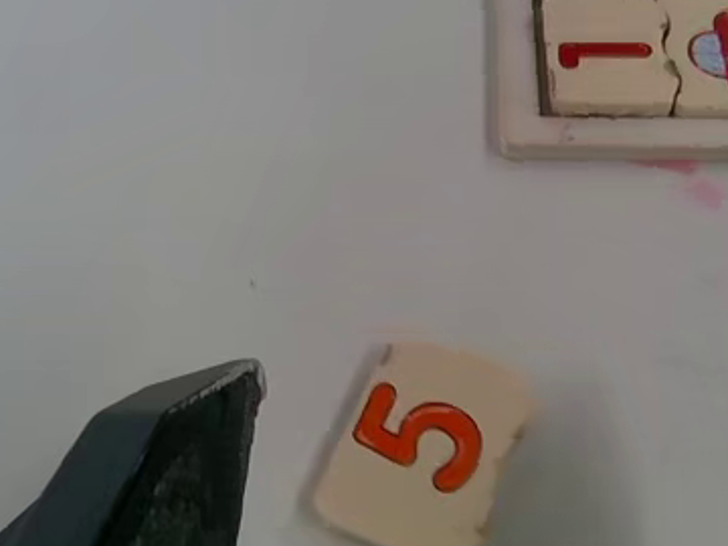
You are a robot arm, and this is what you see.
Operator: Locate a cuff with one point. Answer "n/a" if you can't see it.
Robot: n/a
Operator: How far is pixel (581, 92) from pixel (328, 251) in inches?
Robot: About 2.5 inches
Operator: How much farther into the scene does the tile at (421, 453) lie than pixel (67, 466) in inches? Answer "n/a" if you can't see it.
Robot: About 2.2 inches
